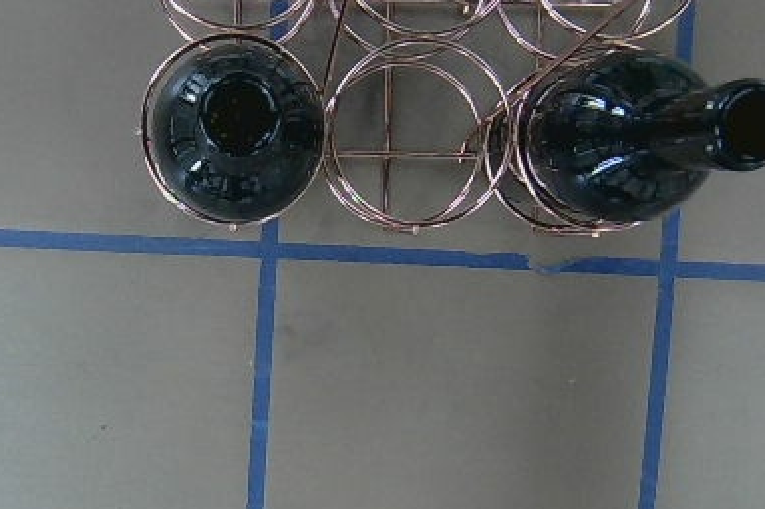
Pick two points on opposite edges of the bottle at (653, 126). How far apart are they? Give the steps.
Real size ≈ 6.7 cm
Endpoints: (617, 50), (687, 195)
Apparent size = √((687 − 617)² + (195 − 50)²) = 161 px
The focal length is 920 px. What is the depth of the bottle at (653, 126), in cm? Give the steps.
Distance = focal length × real size / apparent size = 920 × 6.7 / 161 = 38.3 cm
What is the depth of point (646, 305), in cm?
54.8
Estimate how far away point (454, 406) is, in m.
0.549
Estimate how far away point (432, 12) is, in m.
0.529
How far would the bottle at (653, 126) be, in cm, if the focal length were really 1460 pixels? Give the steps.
Distance = focal length × real size / apparent size = 1460 × 6.7 / 161 = 60.8 cm
